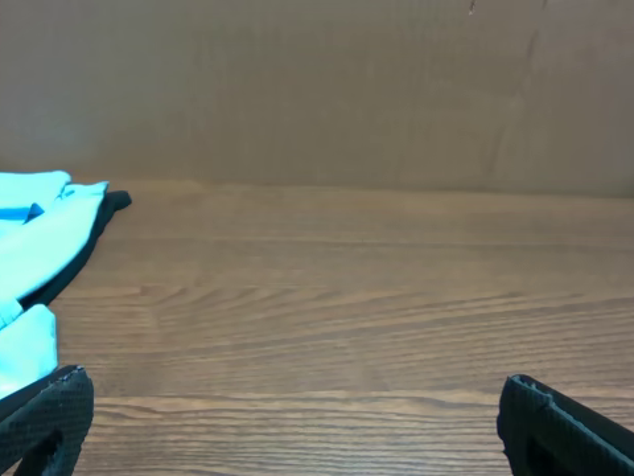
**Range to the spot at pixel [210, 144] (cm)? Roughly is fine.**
roughly 58 centimeters

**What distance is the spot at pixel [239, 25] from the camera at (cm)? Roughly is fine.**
roughly 51 centimeters

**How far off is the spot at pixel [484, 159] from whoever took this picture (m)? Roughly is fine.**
roughly 0.65 meters

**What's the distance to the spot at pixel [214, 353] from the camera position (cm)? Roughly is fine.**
roughly 32 centimeters

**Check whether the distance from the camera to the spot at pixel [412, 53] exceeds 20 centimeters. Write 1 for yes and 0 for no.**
1

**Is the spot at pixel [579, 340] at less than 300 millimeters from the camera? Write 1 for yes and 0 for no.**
0

